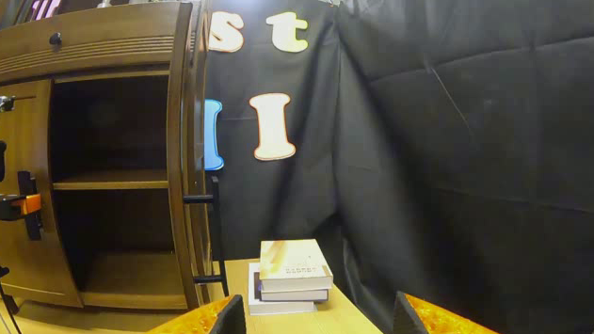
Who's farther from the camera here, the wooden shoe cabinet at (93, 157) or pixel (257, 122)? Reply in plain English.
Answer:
Pixel (257, 122), by depth.
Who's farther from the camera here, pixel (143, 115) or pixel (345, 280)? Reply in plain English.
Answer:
Pixel (345, 280), by depth.
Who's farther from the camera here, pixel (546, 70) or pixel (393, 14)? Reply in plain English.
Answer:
Pixel (393, 14), by depth.
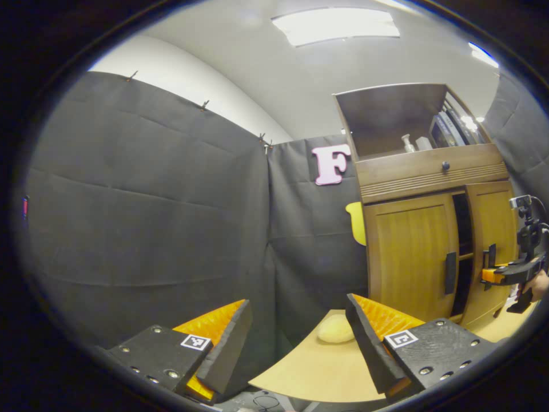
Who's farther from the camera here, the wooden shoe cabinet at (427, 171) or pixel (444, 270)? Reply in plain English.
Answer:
The wooden shoe cabinet at (427, 171), by depth.
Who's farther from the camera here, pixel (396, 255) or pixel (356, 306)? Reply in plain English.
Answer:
Pixel (396, 255), by depth.
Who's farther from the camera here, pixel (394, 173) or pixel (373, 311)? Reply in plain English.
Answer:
Pixel (394, 173), by depth.
